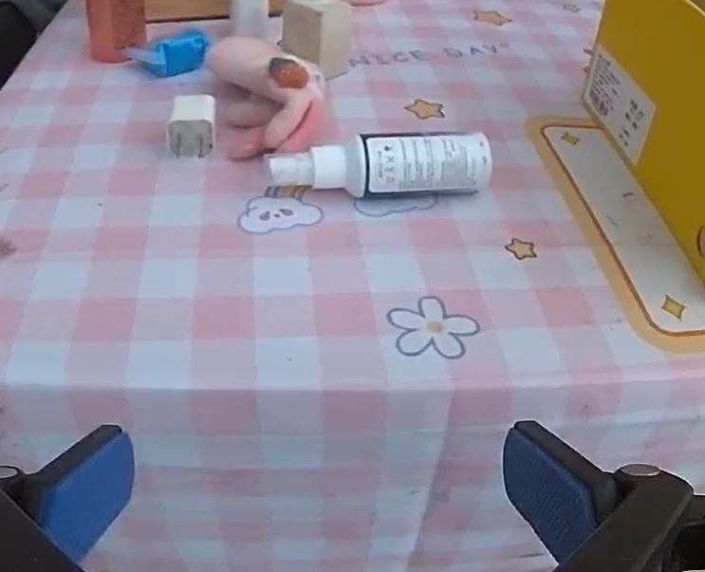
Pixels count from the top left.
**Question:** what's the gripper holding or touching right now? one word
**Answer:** nothing

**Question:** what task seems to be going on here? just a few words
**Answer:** picking up items from a table

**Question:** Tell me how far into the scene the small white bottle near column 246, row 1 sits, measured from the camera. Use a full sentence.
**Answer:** The camera is 47.9 centimetres from the small white bottle near column 246, row 1.

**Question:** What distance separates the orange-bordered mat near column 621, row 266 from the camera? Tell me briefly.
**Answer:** Approximately 35.2 centimetres.

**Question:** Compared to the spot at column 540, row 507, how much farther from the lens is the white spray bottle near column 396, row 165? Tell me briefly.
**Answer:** Around 23.7 centimetres, I think.

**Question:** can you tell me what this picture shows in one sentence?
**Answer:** a two-jawed gripper with blue pads faces a table with a pink checkered cloth, where a spray bottle, a white plug, a yellow box and some other small things are sitting.

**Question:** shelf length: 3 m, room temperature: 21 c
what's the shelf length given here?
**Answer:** the shelf length is given as 3 m.

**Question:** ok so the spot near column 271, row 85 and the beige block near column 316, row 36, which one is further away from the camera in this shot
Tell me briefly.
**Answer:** The beige block is more distant.

